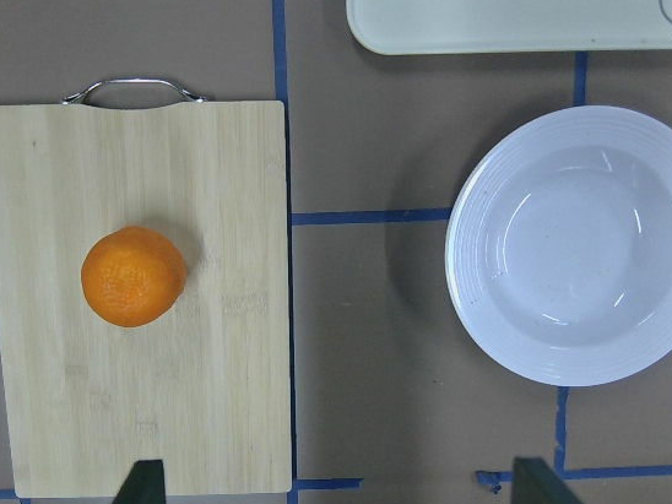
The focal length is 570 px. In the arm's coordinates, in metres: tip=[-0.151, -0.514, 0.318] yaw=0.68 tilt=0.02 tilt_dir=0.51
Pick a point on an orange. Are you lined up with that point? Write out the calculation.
Orange: at (134, 272)
Spot straight below the gripper: (300, 293)
Error right in the picture ≈ -0.119 m
Error up in the picture ≈ 0.029 m
Picture right, in the arm's axes = (cos(yaw), sin(yaw)) = (cos(0.68), sin(0.68)) = (0.778, 0.629)
Picture up, in the arm's axes = (-sin(yaw), cos(yaw)) = (-0.629, 0.778)
Move = error right × picture right + error up × picture up = -0.119 × (0.778, 0.629) + 0.029 × (-0.629, 0.778) = (-0.111, -0.052) m
Goal = tip + move = (-0.151, -0.514) + (-0.111, -0.052) = (-0.262, -0.566) m
Distance to move = √((-0.111)² + (-0.052)²) = 0.123 m
Lined up (within 0.02 m)? 0.123 ≥ 0.02, so no
